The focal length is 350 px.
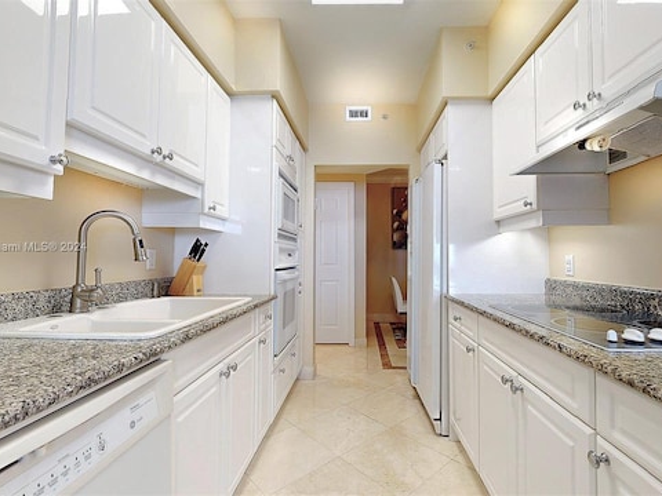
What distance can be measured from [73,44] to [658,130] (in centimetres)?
185

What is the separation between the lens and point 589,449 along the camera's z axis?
831 mm

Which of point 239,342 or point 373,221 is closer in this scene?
point 239,342

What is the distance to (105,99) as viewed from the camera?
3.93 feet

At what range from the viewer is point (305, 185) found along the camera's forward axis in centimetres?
330

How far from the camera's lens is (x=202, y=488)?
123 cm

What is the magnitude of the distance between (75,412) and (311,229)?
2.75 m

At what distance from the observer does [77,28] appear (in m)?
1.09

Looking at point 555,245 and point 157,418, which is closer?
point 157,418

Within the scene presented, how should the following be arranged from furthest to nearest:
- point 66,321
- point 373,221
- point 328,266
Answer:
point 373,221, point 328,266, point 66,321

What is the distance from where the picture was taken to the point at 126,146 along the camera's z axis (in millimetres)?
1302

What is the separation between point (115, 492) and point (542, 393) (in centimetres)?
114

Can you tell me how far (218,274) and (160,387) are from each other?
1379 millimetres

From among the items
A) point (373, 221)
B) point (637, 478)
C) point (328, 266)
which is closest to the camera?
point (637, 478)

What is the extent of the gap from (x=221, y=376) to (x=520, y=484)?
3.75 feet

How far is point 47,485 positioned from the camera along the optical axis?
594 mm

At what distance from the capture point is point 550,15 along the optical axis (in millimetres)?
1538

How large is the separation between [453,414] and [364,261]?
2.96 m

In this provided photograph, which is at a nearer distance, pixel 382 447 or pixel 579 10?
pixel 579 10

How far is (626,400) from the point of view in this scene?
0.73 meters

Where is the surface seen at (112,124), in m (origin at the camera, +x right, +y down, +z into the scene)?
(-0.73, -0.41, 1.23)

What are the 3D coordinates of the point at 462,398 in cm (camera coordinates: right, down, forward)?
(71, 81, 185)

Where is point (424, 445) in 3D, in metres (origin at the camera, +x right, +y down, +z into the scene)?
(0.56, 1.17, 2.05)
